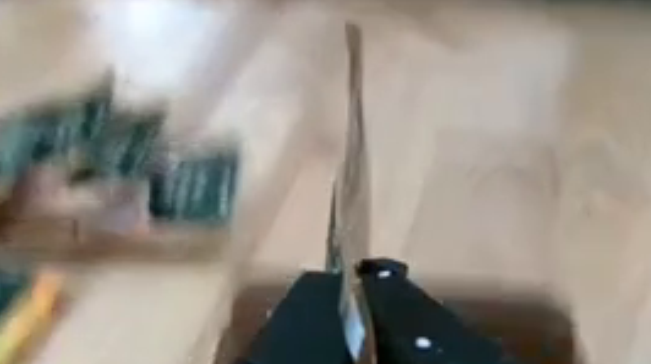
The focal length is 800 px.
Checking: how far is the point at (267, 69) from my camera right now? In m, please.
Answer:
about 0.361 metres
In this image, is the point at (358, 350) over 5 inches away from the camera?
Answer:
no
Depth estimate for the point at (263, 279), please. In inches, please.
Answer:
about 10.1 inches
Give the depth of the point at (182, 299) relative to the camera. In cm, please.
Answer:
about 25.1 centimetres
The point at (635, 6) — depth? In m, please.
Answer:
about 0.397 metres
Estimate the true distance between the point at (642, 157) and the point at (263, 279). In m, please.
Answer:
about 0.150 metres
